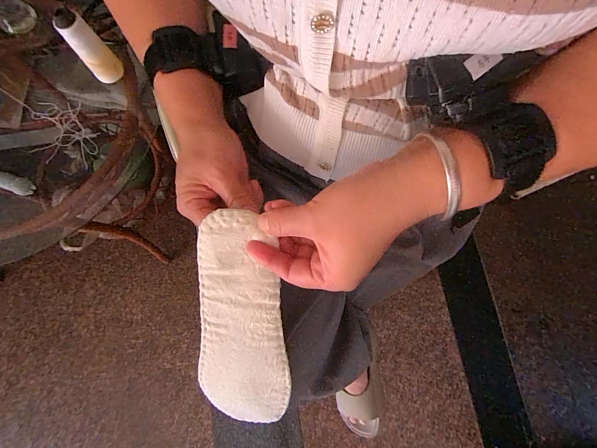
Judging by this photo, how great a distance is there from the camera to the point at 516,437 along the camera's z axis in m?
0.81

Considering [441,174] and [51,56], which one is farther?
[51,56]

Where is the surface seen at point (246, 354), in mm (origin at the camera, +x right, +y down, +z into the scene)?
(-44, 111, 254)

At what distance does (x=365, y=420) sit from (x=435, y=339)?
0.35 metres

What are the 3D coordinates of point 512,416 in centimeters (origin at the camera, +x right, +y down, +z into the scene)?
(60.3, 54.4, 84.3)

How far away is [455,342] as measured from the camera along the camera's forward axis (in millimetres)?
870

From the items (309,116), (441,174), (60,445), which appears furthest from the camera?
(60,445)

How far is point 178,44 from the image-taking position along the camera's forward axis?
25.9cm

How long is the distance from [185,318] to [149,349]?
0.435 feet

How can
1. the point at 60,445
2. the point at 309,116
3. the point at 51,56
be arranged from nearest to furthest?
the point at 309,116 < the point at 51,56 < the point at 60,445

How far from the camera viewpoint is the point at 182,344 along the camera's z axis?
0.88 metres

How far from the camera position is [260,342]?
0.25 meters

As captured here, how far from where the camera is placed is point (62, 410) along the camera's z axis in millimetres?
844

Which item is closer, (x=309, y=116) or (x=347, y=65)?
(x=347, y=65)

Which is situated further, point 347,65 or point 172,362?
point 172,362

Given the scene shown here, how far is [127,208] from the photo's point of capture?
0.73 metres

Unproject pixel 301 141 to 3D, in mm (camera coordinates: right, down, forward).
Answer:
(3, -75, 273)

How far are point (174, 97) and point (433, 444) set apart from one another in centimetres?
100.8

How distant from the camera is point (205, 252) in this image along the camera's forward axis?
0.23m

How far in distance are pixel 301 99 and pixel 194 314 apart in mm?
816

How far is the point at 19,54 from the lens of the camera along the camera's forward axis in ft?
2.12

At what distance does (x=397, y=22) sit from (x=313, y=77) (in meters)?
0.06

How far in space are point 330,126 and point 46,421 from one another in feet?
3.72
